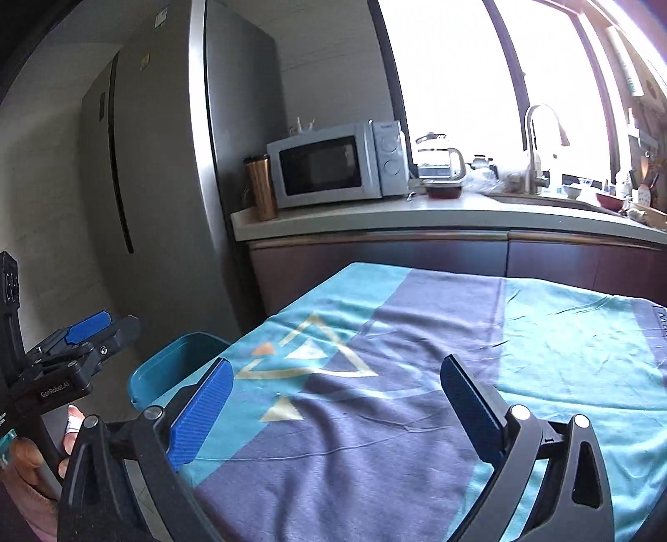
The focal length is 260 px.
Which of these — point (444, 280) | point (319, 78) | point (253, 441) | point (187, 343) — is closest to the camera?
point (253, 441)

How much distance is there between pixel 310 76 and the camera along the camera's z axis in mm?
898

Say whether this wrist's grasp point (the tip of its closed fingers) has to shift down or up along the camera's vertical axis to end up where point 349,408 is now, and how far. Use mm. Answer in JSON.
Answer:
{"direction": "down", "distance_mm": 66}

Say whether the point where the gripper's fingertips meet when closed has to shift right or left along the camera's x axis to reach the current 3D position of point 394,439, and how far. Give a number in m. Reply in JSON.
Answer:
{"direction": "right", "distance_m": 0.044}

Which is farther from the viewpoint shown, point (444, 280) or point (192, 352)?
point (192, 352)

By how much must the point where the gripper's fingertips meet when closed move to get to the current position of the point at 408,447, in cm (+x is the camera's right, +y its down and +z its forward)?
(5.4, 8.1, 3.0)

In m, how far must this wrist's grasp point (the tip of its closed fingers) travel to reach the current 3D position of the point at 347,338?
0.167

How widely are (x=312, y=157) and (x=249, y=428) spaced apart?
78.2cm

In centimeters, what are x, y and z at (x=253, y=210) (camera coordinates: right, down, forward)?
(-25.9, -24.7, 75.4)

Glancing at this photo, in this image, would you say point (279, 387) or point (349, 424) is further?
point (279, 387)

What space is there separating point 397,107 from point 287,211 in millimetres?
760

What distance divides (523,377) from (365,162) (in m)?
0.677

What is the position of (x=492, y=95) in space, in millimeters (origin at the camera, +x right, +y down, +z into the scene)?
(775, -953, 807)

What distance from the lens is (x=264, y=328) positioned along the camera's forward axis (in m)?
0.338

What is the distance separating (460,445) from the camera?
0.148m

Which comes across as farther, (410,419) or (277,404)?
(277,404)

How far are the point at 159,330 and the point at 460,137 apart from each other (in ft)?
5.449

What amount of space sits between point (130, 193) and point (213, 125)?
408 mm

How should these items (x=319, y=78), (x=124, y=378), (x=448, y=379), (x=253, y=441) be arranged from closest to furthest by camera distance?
(x=448, y=379) → (x=253, y=441) → (x=319, y=78) → (x=124, y=378)

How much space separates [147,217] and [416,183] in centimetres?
98.1

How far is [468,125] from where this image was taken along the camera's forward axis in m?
0.933

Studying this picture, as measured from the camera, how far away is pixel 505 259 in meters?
0.538

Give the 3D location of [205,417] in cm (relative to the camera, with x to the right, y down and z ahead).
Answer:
(-5.0, 5.0, 8.1)

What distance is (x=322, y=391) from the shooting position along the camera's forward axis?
0.733 ft

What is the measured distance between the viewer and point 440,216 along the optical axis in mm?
548

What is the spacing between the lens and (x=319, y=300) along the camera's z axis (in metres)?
0.388

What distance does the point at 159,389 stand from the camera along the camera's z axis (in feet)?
1.252
